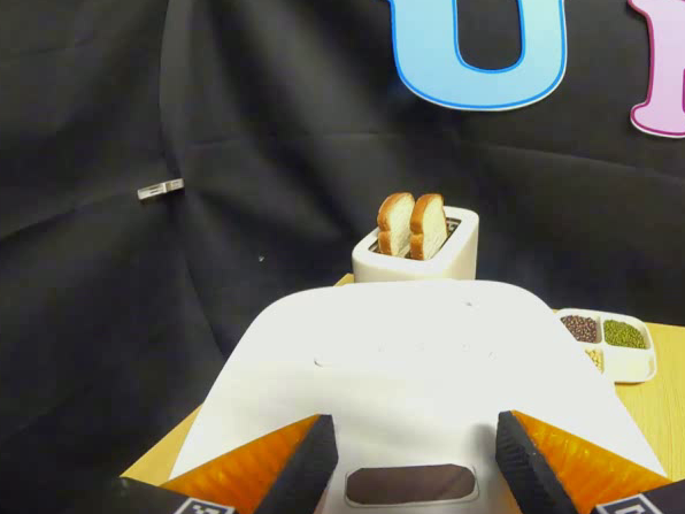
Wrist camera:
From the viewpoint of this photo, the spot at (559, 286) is 56 cm away.
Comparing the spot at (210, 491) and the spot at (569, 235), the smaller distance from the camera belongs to the spot at (210, 491).
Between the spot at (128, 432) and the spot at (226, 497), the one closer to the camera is the spot at (226, 497).
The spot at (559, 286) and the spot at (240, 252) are 68 cm apart.
